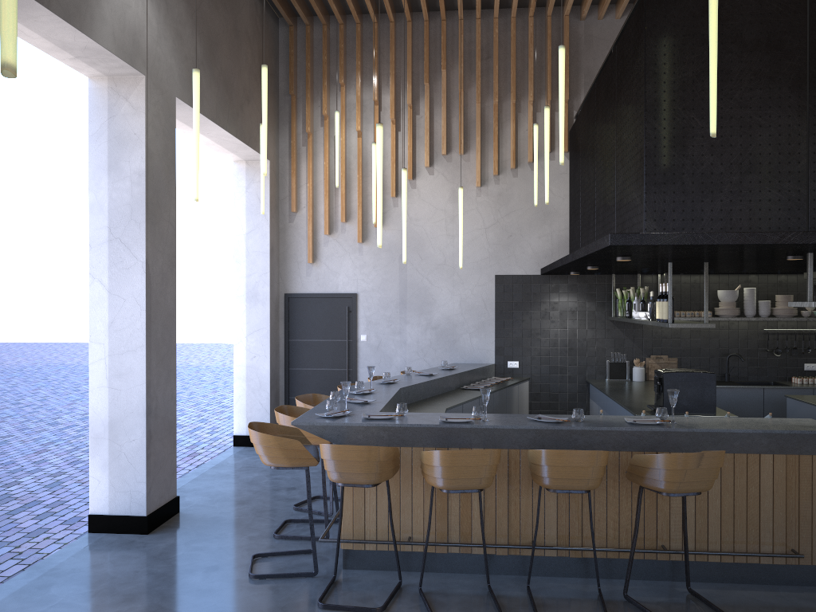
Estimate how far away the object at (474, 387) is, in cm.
823.1
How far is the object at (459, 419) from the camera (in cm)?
495.2
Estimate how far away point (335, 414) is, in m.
5.202
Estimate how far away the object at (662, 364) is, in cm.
931.1
